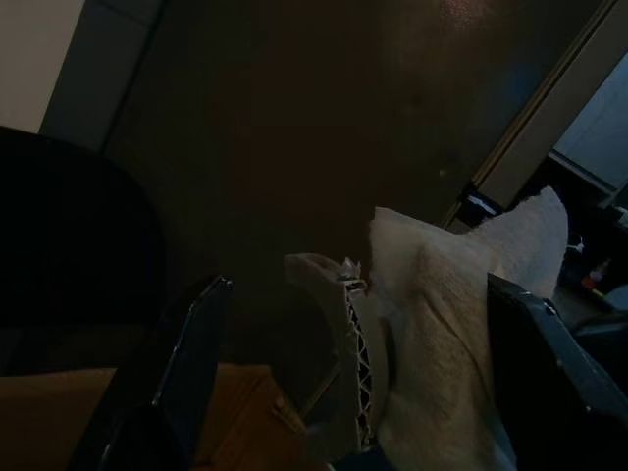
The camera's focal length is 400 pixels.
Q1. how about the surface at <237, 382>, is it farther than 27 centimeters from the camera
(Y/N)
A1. Y

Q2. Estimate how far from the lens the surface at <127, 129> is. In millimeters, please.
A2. 599 millimeters

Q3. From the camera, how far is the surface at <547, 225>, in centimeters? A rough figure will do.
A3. 12 centimeters

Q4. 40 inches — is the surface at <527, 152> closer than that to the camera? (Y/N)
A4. Y

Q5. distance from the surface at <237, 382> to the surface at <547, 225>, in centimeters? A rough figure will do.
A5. 44 centimeters

